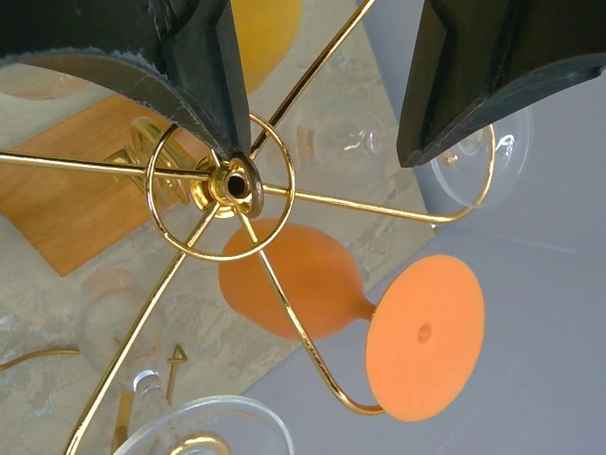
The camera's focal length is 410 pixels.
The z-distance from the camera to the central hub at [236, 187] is fourteen centimetres.
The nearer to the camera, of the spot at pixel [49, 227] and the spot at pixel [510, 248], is the spot at pixel [49, 227].
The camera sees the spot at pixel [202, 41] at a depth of nine centimetres.
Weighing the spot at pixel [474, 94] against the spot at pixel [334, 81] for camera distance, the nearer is the spot at pixel [474, 94].
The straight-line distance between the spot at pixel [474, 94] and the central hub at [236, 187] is nine centimetres.
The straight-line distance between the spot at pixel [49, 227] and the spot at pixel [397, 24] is forty-seven centimetres.
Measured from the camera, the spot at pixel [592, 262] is forty-nine centimetres away.
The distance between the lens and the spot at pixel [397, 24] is fifty-two centimetres.
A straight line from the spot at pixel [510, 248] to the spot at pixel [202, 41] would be fifty-eight centimetres long.
